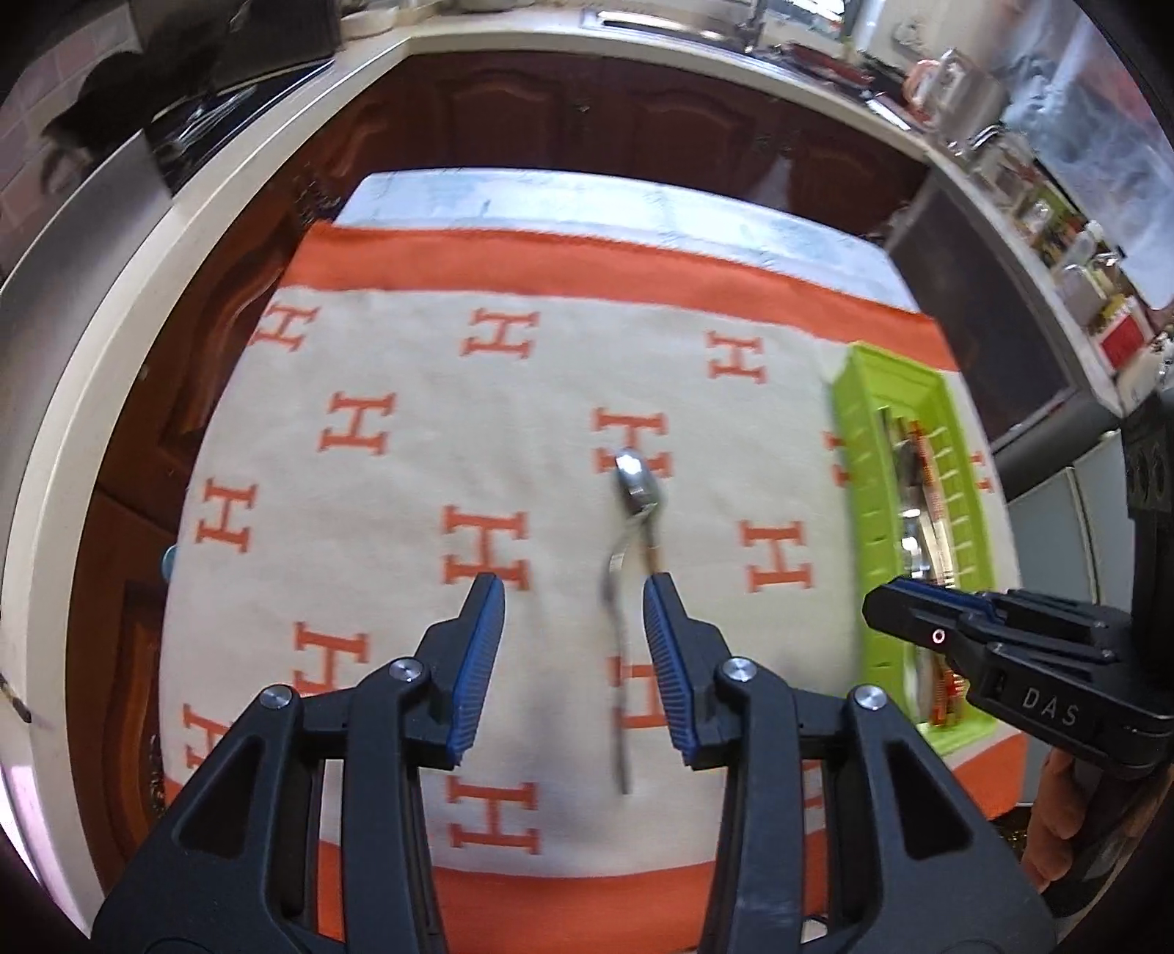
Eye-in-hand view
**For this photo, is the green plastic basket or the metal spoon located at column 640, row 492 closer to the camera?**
metal spoon

